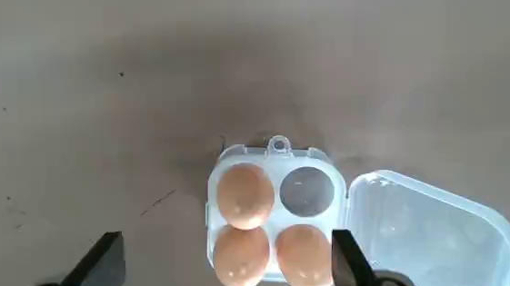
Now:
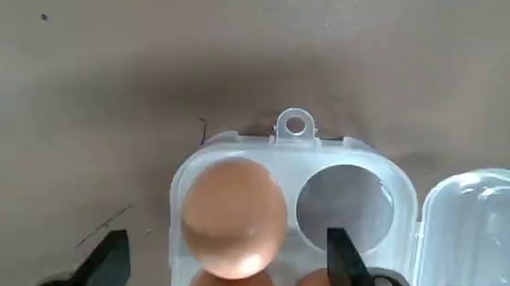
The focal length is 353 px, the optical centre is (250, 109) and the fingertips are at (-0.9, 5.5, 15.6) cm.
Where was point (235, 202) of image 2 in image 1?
[246, 190]
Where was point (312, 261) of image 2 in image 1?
[289, 221]
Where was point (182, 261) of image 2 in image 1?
[215, 221]
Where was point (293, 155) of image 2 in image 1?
[278, 162]
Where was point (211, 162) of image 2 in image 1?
[230, 166]
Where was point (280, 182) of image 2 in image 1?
[270, 176]
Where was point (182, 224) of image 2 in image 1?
[216, 202]
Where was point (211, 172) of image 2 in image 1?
[231, 172]
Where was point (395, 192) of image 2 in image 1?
[334, 182]
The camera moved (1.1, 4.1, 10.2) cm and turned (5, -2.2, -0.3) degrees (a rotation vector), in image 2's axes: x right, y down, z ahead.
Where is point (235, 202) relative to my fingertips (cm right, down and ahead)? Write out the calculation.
Match in image 1: (246, 190)
Lens distortion: small
Without the rotation = (246, 190) rotated by (-5, 2.2, 0.3) degrees = (259, 223)
Parallax in x = 259 − 235 = 24 px
Pixels from centre = 259 − 250 = 9 px
Depth = (focal length × move right − pixels from centre × move ahead) ÷ parallax = (353 × 1.1 − 9 × 10.2) ÷ 24 = (388.3 − 91.8) ÷ 24 = 296.5 ÷ 24 = 12.4 cm
Right of the camera = (x − centre x) × depth ÷ focal length = (235 − 250) × 12.4 ÷ 353 = -0.5 cm
Down from the camera = (y − centre y) × depth ÷ focal length = (202 − 109) × 12.4 ÷ 353 = 3.3 cm
Offset = (right, down, depth) − fingertips = (-0.5, 3.3, 12.4) − (-0.9, 5.5, 15.6) = (0.4, -2.2, -3.2) cm
Between the fingers? no
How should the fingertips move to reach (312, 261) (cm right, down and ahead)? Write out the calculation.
Match in image 1: (289, 221)
Lens distortion: small
Without the rotation = (289, 221) rotated by (-5, 2.2, 0.3) degrees = (304, 257)
Parallax in x = 304 − 312 = -8 px, too small to triangulate
Estimated depth ≈ 15.1 cm
Right of the camera = (x − centre x) × depth ÷ focal length = (312 − 250) × 15.1 ÷ 353 = 2.7 cm
Down from the camera = (y − centre y) × depth ÷ focal length = (261 − 109) × 15.1 ÷ 353 = 6.5 cm
Offset = (right, down, depth) − fingertips = (2.7, 6.5, 15.1) − (-0.9, 5.5, 15.6) = (3.6, 1.0, -0.5) cm
Between the fingers? maybe
